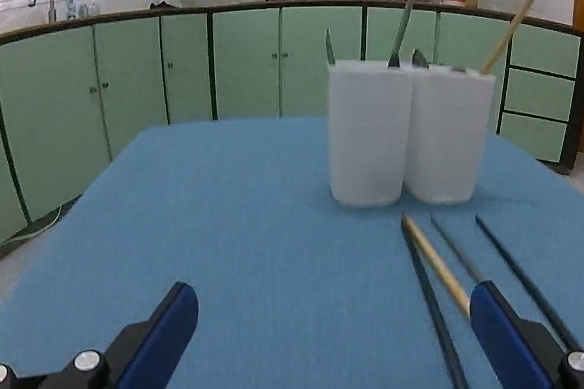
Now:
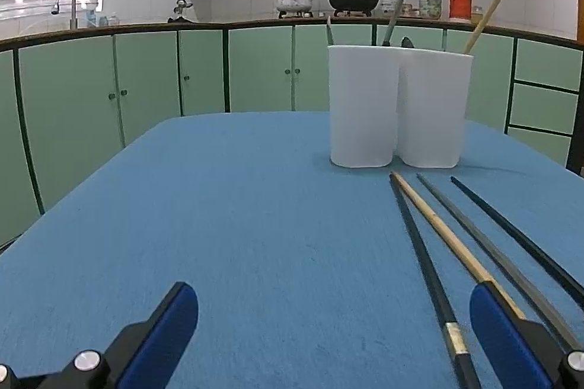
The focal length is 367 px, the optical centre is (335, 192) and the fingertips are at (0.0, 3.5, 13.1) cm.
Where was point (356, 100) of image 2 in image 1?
[366, 128]
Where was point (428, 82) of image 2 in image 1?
[442, 108]
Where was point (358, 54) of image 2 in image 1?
[365, 78]
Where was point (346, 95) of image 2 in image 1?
[350, 123]
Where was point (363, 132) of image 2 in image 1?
[369, 165]
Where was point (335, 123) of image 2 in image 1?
[337, 154]
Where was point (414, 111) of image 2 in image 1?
[426, 139]
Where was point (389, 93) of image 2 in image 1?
[399, 122]
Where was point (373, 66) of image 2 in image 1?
[381, 91]
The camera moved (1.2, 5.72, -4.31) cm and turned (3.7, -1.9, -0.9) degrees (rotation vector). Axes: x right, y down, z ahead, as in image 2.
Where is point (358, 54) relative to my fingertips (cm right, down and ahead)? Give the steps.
In image 1: (365, 78)
Lens distortion: too large to triangulate
Estimated depth ≈ 32.3 cm
Right of the camera ≈ 2.2 cm
Down from the camera ≈ -12.8 cm
Offset = (right, down, depth) - fingertips = (2.2, -12.8, 32.3) - (0.0, 3.5, 13.1) = (2.2, -16.3, 19.2) cm
Between the fingers? no
